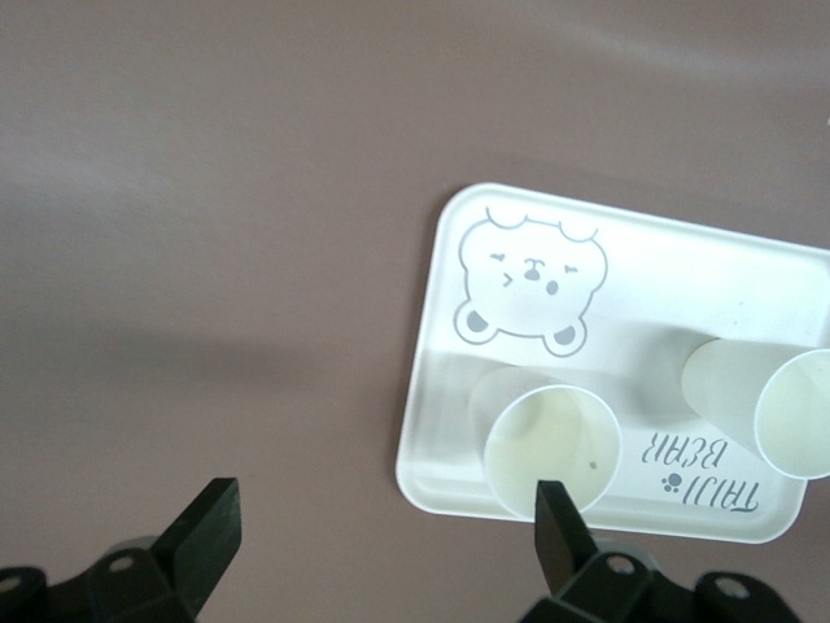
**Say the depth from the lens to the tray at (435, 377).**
Roughly 34 cm.

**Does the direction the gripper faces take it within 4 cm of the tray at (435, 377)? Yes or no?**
yes

